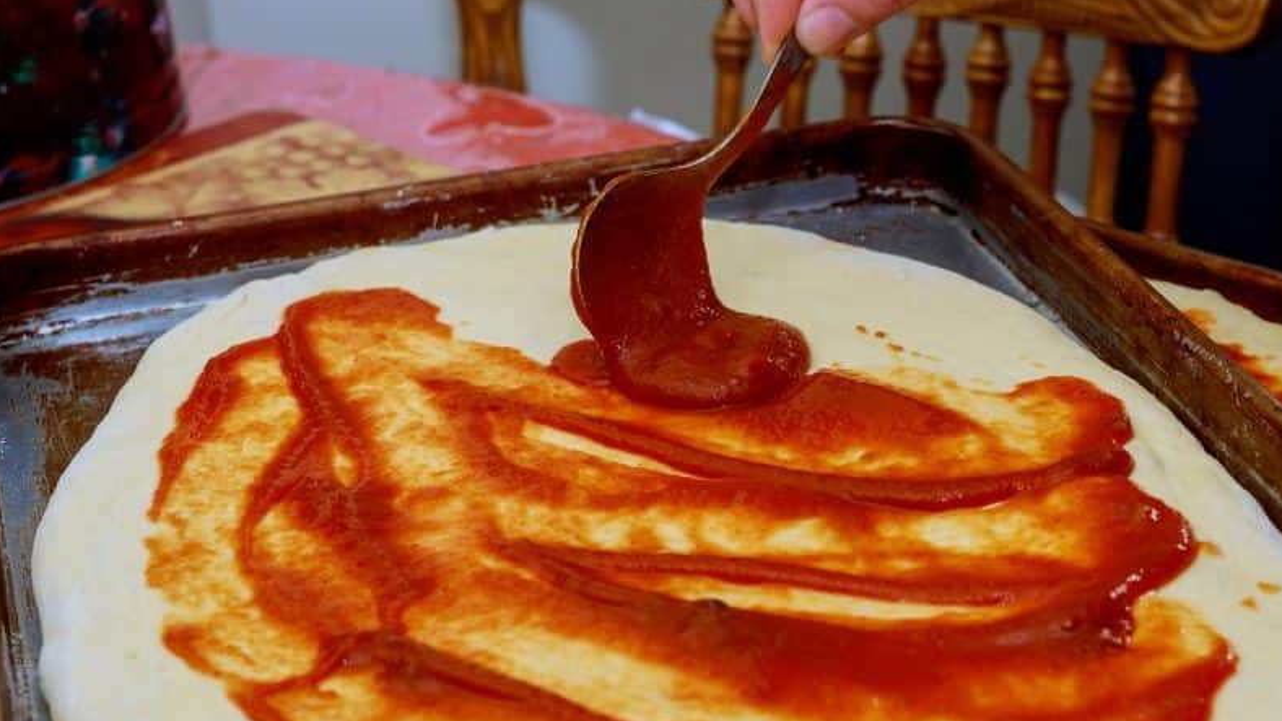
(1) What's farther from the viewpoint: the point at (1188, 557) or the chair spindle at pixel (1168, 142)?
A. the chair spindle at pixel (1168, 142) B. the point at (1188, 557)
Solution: A
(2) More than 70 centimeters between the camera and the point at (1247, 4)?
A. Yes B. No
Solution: A
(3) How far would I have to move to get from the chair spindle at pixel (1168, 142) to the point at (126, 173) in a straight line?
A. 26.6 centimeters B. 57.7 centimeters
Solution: B
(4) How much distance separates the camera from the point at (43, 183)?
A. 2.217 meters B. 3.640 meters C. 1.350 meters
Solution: C
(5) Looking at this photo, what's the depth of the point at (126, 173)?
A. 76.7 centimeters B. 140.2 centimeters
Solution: B
